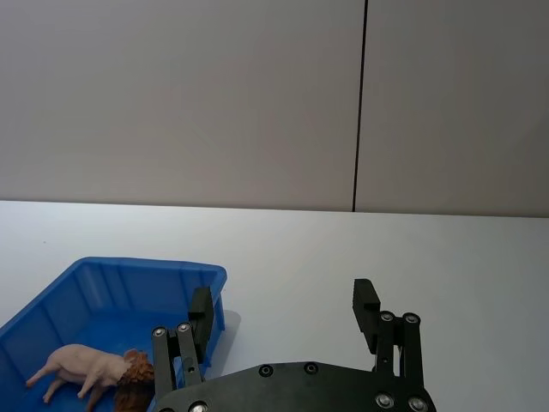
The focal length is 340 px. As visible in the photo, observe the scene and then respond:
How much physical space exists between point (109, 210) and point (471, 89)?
0.639 m

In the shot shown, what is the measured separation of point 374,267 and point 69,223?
20.64 inches

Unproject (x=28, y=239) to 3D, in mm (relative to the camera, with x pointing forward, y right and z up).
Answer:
(558, -407, -56)

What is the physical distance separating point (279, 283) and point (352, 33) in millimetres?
362

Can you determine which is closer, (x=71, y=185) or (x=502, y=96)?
(x=502, y=96)

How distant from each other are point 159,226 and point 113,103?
22.4cm

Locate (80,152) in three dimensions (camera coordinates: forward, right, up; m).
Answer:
(0.627, -0.360, 0.101)

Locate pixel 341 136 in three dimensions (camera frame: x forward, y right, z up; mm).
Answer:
(544, 111, 112)

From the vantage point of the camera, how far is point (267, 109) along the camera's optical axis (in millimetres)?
542

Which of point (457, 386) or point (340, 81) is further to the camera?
point (340, 81)

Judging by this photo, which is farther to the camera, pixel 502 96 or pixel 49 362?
pixel 502 96

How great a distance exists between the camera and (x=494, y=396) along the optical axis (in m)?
0.293

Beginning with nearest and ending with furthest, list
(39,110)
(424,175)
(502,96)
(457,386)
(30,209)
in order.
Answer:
1. (457,386)
2. (502,96)
3. (424,175)
4. (39,110)
5. (30,209)

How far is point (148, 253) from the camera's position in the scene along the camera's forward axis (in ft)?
1.681

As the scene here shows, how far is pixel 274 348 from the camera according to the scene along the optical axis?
1.156 feet

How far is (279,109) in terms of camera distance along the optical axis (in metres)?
0.539

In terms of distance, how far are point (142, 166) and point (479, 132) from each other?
565mm

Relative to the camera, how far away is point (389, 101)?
0.507 metres

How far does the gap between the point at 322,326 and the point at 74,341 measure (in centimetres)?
27.2

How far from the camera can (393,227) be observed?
1.779 feet

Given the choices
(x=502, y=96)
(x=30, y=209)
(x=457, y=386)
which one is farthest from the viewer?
(x=30, y=209)

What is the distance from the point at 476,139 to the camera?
19.99 inches

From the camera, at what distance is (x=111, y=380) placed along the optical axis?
11.82 inches
